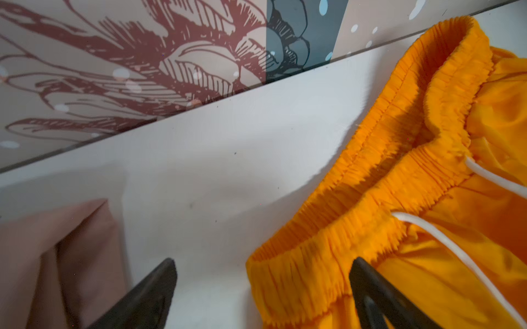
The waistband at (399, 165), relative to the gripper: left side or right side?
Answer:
My answer: right.
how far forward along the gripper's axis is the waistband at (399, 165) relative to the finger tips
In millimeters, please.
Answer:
71 millimeters from the fingertips.
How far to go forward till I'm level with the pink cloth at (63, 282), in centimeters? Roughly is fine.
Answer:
About 1 centimeter, forward only.
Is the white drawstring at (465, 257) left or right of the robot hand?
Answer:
Confirmed: right.
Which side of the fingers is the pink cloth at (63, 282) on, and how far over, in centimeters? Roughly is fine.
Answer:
Should be 12 centimeters to the left.
